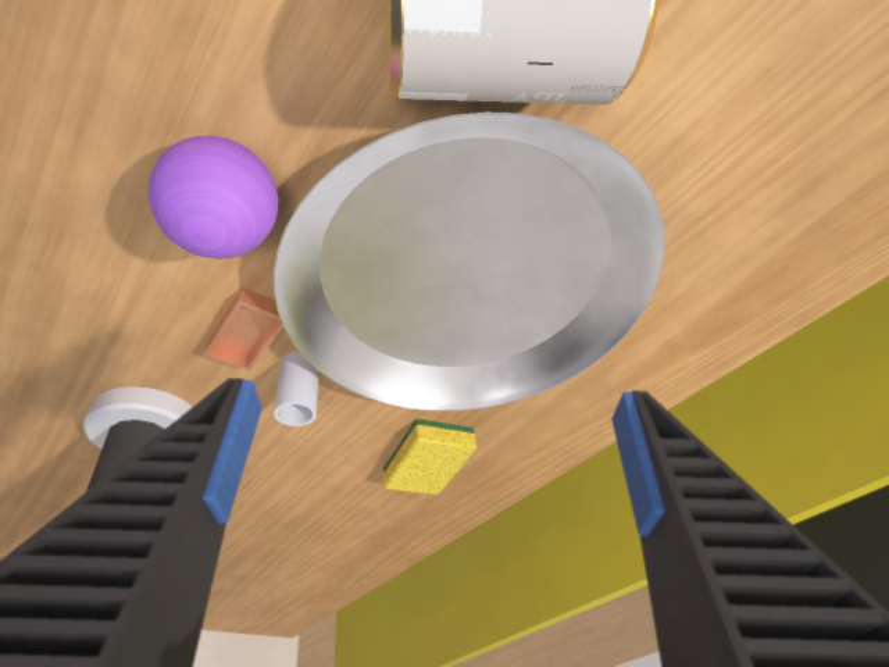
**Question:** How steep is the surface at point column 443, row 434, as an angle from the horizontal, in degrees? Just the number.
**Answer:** 89

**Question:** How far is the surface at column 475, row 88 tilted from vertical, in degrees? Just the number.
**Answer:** 52

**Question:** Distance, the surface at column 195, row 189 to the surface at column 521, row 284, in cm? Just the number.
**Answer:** 23.4

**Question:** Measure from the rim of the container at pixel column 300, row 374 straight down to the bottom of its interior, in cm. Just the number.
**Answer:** 4.9

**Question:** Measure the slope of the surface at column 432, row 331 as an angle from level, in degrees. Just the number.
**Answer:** 0

